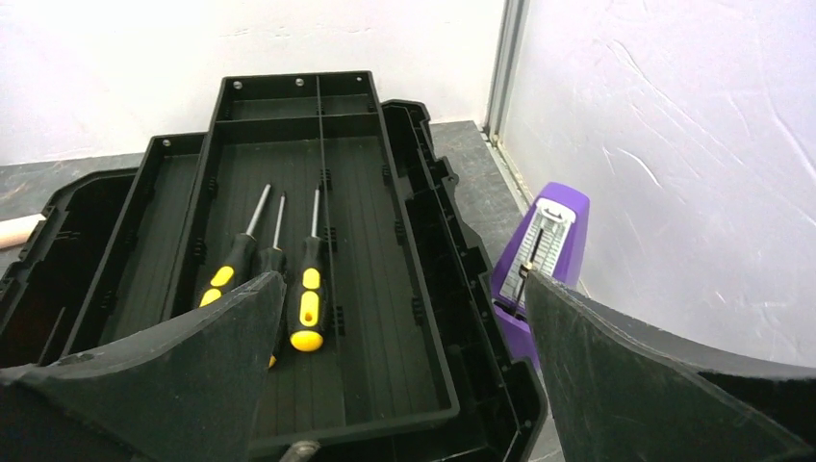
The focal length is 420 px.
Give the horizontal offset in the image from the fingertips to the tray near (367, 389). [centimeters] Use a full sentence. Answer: For the fingers to line up with the tray near (367, 389), the hand should shift 2.1 centimeters to the left.
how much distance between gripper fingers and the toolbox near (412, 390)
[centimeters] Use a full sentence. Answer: Measured at the fingertips, my distance to the toolbox near (412, 390) is 11.6 centimeters.
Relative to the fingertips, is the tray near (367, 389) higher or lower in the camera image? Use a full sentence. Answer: The tray near (367, 389) is lower in the camera image.
